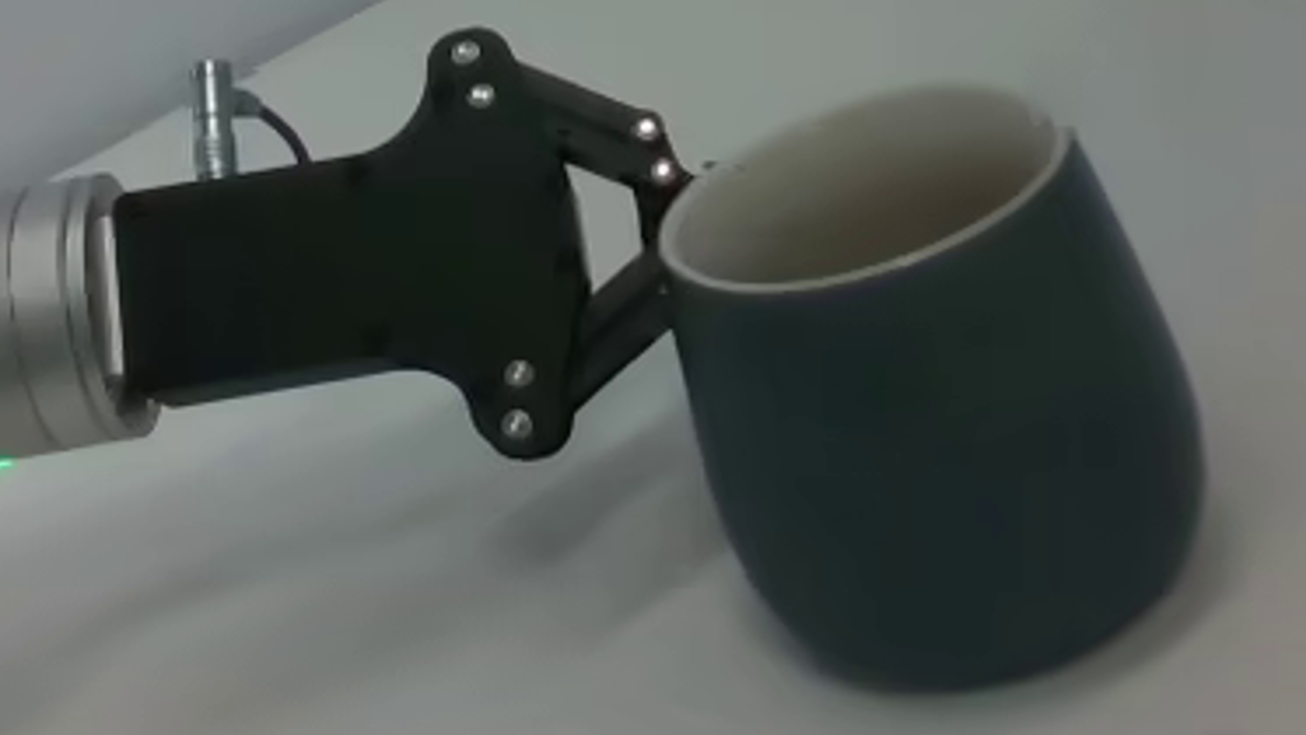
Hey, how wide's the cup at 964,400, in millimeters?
90 mm
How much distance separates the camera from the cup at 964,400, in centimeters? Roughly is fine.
37 cm
